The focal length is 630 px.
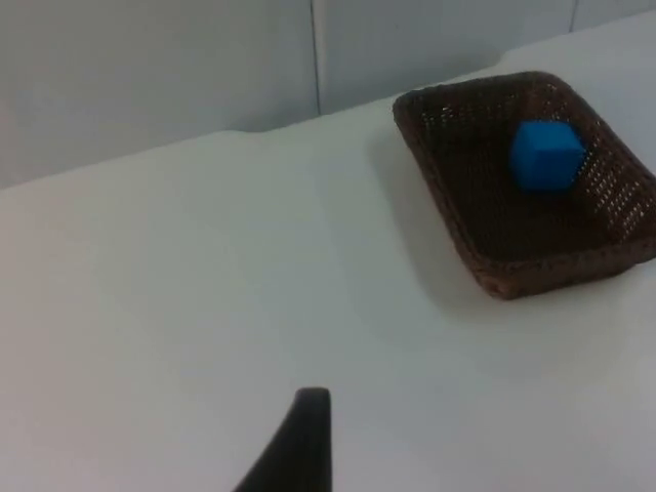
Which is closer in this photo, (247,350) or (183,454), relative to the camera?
(183,454)

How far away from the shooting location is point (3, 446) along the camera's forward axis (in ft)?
1.54

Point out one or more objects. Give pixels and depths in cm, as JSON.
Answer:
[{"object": "basket", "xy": [443, 198], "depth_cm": 55.8}, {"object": "blue cube", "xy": [548, 154], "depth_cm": 60.5}]

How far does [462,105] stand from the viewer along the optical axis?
0.70 m

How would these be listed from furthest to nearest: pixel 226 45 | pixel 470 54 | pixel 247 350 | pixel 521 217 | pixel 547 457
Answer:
pixel 470 54 → pixel 226 45 → pixel 521 217 → pixel 247 350 → pixel 547 457

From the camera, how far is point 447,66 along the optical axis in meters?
0.86

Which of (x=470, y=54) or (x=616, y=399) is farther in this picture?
(x=470, y=54)

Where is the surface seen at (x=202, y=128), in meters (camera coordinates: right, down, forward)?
(-0.155, -0.154, 0.756)

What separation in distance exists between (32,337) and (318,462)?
48.9 centimetres

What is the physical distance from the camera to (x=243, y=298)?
0.57 m

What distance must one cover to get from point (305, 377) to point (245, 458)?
3.18 inches

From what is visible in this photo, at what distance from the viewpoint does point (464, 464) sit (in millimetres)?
448

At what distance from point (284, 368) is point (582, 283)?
0.28 m

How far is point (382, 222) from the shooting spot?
639 mm

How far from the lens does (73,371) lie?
519 mm

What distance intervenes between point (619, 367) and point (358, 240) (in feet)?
0.84

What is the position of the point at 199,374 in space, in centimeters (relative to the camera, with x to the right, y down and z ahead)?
(-10.8, 9.5, 51.1)

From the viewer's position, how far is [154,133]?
734mm
